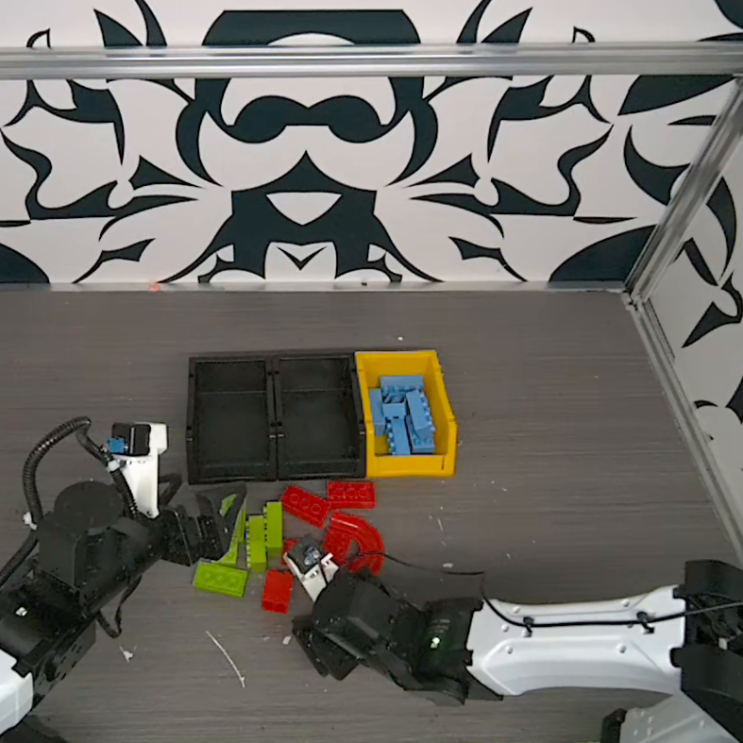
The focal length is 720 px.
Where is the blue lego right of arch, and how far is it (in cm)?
(421, 438), 102.4 cm
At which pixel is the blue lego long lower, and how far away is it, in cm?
(390, 413), 102.9 cm
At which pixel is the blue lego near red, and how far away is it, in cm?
(417, 412), 101.6 cm
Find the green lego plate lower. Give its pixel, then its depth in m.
(213, 578), 0.907 m
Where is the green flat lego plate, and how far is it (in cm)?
(239, 553), 91.5 cm
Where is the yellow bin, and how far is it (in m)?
(380, 464), 0.978 m
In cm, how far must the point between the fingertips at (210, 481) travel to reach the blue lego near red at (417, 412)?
36.2
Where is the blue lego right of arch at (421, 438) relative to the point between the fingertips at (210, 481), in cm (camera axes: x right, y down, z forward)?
28.3, -2.4, 23.5
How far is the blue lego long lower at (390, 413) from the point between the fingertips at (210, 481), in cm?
34.4
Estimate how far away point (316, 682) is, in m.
0.838
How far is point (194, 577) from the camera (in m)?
0.905
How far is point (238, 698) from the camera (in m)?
0.824
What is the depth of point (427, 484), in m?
1.006
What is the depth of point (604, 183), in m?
1.146
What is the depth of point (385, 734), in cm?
79.7
